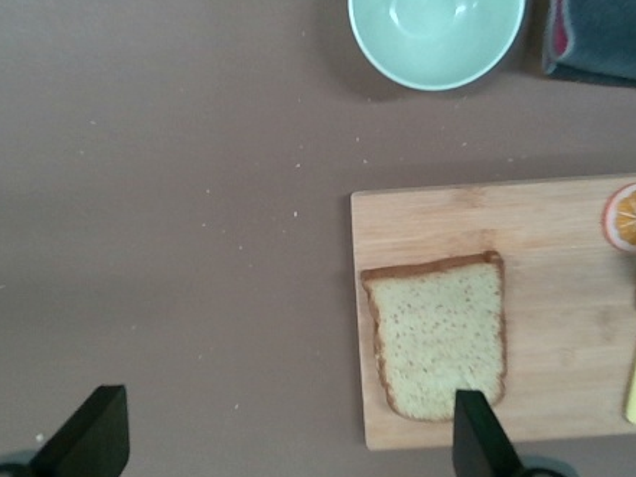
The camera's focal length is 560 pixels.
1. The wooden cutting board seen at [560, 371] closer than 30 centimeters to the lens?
no
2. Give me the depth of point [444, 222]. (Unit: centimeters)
45.2 centimeters
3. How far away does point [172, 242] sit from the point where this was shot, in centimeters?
47.8 centimeters
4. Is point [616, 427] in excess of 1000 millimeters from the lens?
no
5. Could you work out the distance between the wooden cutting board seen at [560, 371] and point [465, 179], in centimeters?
19.2 centimeters
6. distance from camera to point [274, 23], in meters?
0.422 meters
